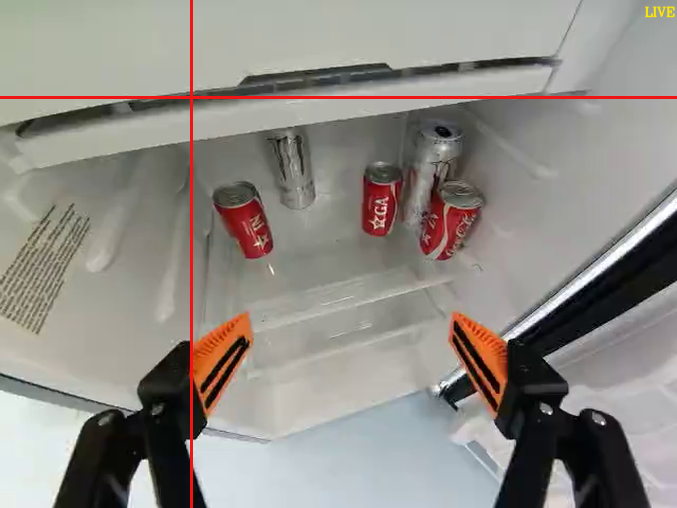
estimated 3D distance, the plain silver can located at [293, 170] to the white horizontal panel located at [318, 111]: 0.25 m
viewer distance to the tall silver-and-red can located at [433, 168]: 0.33 m
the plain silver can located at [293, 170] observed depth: 0.39 m
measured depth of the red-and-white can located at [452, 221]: 0.32 m
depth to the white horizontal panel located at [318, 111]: 0.16 m
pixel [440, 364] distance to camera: 0.59 m
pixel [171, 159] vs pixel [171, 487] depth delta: 0.26 m
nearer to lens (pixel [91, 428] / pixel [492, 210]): pixel [91, 428]
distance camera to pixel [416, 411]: 0.60 m
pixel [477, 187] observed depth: 0.34 m
